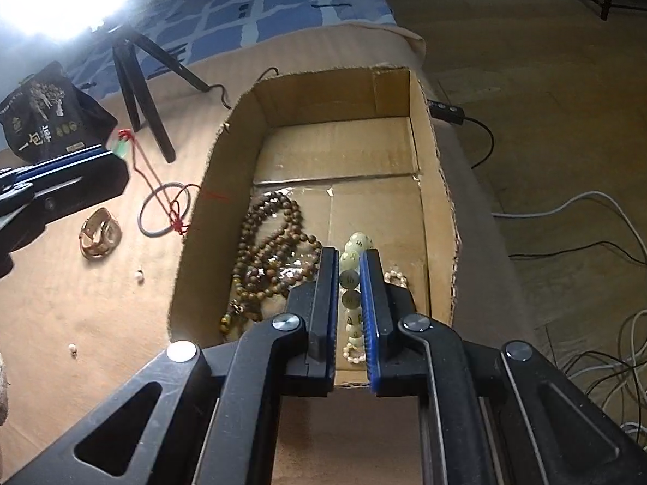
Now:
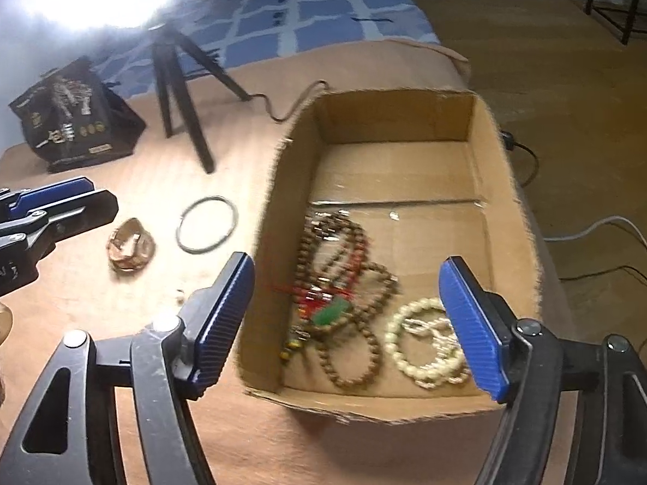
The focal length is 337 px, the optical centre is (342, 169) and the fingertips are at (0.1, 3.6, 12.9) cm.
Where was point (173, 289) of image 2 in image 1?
[135, 270]
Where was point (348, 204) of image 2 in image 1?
[288, 182]
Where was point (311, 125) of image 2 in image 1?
[254, 110]
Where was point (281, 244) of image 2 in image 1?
[222, 224]
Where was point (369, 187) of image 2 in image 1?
[307, 166]
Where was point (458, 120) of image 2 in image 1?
[397, 96]
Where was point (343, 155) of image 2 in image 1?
[285, 137]
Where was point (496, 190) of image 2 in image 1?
[426, 162]
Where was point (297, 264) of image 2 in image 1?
[239, 242]
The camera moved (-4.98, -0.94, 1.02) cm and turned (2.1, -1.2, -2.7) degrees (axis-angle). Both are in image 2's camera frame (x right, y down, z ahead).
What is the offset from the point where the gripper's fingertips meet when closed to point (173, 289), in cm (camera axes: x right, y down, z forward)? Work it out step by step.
Same point in image 1: (135, 270)
Lens distortion: too large to triangulate
Estimated depth ≈ 27.1 cm
Right of the camera ≈ -15.8 cm
Down from the camera ≈ 11.2 cm
Offset = (right, down, depth) − fingertips = (-15.8, 11.2, 27.1) − (0.1, 3.6, 12.9) = (-15.9, 7.6, 14.2) cm
Between the fingers? no
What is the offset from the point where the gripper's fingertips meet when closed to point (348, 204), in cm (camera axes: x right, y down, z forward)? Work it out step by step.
Same point in image 1: (288, 182)
Lens distortion: small
Without the rotation = (288, 182) rotated by (-2.1, 1.2, 2.7) degrees = (294, 192)
Shift in x = 294 − 348 = -54 px
Pixels from centre = 294 − 342 = -48 px
Depth = (focal length × move right − pixels from centre × move ahead) / shift = (337 × (-4.98) − (-48) × 1.02) / (-54) = (-1678.26 − (-48.96)) / (-54) = -1629.3 / (-54) = 30.2 cm
Right of the camera = (x − centre x) × depth / focal length = (348 − 342) × 30.2 / 337 = 0.5 cm
Down from the camera = (y − centre y) × depth / focal length = (204 − 169) × 30.2 / 337 = 3.1 cm
Offset = (right, down, depth) − fingertips = (0.5, 3.1, 30.2) − (0.1, 3.6, 12.9) = (0.4, -0.5, 17.3) cm
Between the fingers? no
